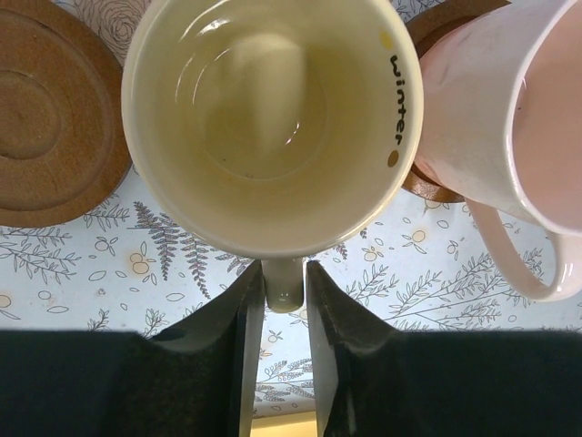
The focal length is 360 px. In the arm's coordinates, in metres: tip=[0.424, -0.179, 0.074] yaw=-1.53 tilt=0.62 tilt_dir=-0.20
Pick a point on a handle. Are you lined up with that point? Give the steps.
Handle: pixel (566, 284)
Going straight down, the gripper lands at: (284, 267)
Gap right in the image ≈ 0.114 m
Gap up in the image ≈ -0.004 m
Image right, in the arm's axes = (cos(yaw), sin(yaw)) = (cos(-1.53), sin(-1.53)) = (0.041, -0.999)
Image up, in the arm's axes = (-sin(yaw), cos(yaw)) = (0.999, 0.041)
Move = gap right × image right + gap up × image up = 0.114 × (0.041, -0.999) + (-0.004) × (0.999, 0.041) = (0.001, -0.114) m
New position = tip + move = (0.424, -0.179) + (0.001, -0.114) = (0.425, -0.293) m
Length of the move = √(0.001² + (-0.114)²) = 0.114 m
Lined up (within 0.02 m)? 0.114 ≥ 0.02, so no
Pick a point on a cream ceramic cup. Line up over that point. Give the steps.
Cream ceramic cup: pixel (271, 111)
Going straight down, the gripper lands at: (284, 267)
Gap right in the image ≈ -0.003 m
Gap up in the image ≈ 0.063 m
Image right, in the arm's axes = (cos(yaw), sin(yaw)) = (cos(-1.53), sin(-1.53)) = (0.041, -0.999)
Image up, in the arm's axes = (-sin(yaw), cos(yaw)) = (0.999, 0.041)
Move = gap right × image right + gap up × image up = -0.003 × (0.041, -0.999) + 0.063 × (0.999, 0.041) = (0.063, 0.006) m
New position = tip + move = (0.424, -0.179) + (0.063, 0.006) = (0.487, -0.173) m
Length of the move = √(0.063² + 0.006²) = 0.063 m
Lined up to begin with (within 0.02 m)? 0.063 ≥ 0.02, so no
